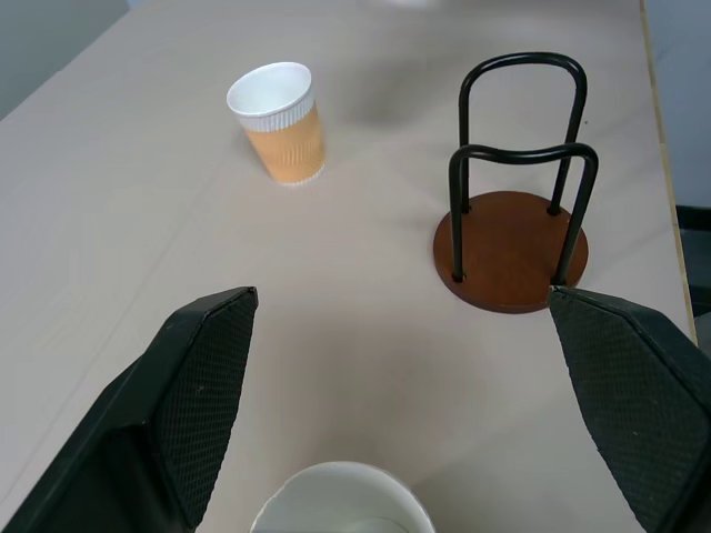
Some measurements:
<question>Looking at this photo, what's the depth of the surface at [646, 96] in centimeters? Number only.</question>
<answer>37.9</answer>
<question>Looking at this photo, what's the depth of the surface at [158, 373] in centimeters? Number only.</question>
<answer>6.4</answer>
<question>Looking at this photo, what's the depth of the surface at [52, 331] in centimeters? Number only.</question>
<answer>35.9</answer>
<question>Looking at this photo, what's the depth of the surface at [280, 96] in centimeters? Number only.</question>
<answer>37.1</answer>
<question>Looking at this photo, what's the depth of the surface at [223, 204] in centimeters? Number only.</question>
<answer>40.5</answer>
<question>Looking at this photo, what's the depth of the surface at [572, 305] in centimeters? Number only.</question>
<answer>9.3</answer>
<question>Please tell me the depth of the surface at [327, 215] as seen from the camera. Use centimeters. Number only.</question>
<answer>37.2</answer>
